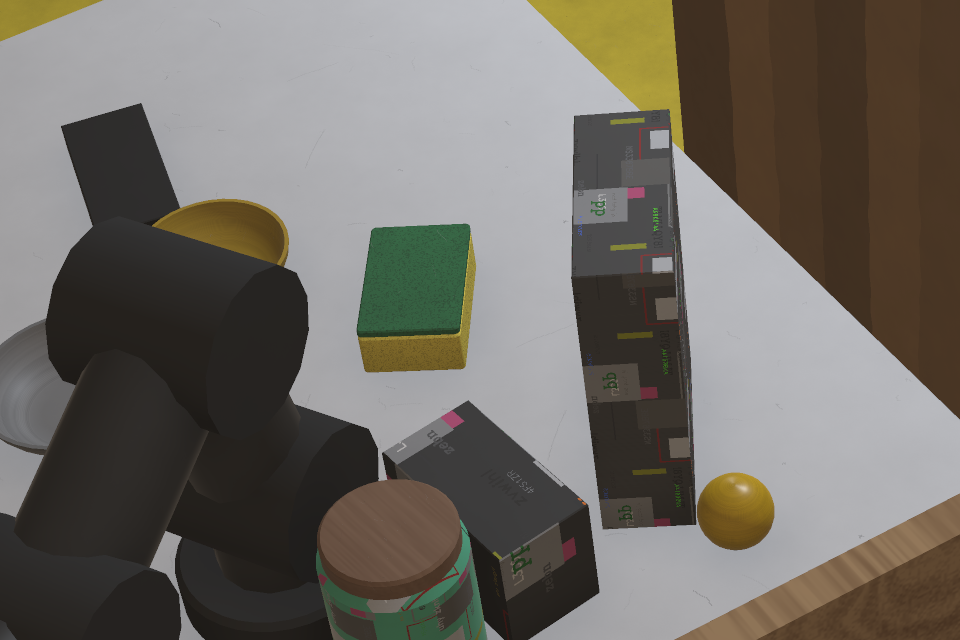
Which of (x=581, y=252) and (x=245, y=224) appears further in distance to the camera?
(x=245, y=224)

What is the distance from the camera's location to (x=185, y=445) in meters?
1.382

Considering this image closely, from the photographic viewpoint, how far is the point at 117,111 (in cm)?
194.8

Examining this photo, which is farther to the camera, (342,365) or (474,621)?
(342,365)

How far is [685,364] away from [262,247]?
387mm

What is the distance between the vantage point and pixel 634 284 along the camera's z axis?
146.7cm

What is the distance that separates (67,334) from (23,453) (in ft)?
1.135

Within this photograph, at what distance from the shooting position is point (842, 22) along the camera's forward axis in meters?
2.132

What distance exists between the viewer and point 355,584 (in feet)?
4.682

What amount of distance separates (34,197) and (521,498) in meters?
0.567

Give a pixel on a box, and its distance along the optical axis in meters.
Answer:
(506, 519), 1.517 meters

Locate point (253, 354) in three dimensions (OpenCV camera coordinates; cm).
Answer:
(-12.3, 1.9, 139.2)

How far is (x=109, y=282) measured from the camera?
54.59 inches

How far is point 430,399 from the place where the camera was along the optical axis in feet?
5.623

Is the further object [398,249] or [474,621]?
[398,249]

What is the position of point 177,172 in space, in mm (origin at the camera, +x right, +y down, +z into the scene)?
(-226, -110, 1923)

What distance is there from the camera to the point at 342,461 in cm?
151.5

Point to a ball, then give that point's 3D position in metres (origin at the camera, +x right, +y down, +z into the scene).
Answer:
[735,511], at (0.154, 0.116, 1.553)

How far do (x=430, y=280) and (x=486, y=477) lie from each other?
23.5 centimetres
